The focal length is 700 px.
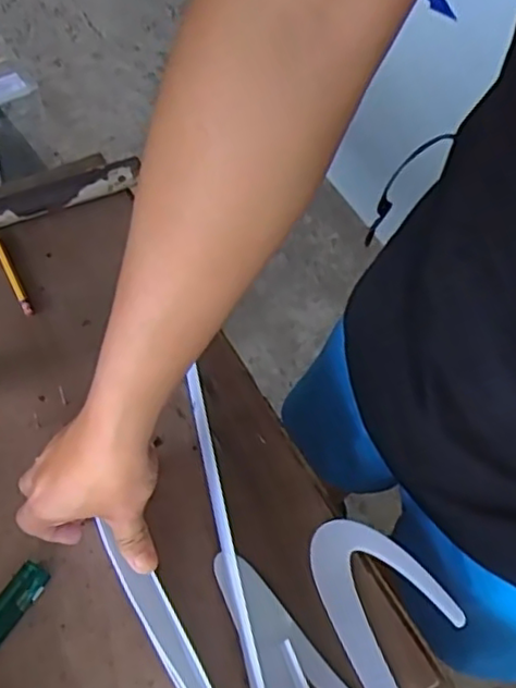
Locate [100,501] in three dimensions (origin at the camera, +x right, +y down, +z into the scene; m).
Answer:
(-0.100, 0.101, 0.429)

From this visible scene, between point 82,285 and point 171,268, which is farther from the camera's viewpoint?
point 82,285

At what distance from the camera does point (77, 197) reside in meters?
0.697

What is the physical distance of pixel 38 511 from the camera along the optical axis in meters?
0.454

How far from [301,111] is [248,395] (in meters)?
0.325

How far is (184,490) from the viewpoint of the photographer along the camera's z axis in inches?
22.33

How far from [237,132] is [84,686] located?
1.287 ft

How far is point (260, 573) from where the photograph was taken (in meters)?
0.527

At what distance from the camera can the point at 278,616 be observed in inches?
20.05

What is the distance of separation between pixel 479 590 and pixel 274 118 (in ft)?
1.505

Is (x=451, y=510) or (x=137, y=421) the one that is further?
(x=451, y=510)

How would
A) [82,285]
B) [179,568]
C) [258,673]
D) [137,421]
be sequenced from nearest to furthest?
[137,421], [258,673], [179,568], [82,285]

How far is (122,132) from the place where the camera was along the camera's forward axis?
190.1cm

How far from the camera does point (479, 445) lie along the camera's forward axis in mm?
483

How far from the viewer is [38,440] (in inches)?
22.62

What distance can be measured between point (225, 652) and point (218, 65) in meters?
0.404

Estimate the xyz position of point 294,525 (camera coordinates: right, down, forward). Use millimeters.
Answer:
(29, 149, 558)

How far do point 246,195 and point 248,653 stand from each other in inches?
12.96

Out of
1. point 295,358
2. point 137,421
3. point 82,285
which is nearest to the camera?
point 137,421

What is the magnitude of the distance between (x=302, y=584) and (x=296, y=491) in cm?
7.9

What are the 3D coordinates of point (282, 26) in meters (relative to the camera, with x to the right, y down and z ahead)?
(0.009, -0.129, 0.302)

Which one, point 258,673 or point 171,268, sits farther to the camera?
point 258,673

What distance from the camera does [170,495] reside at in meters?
0.561
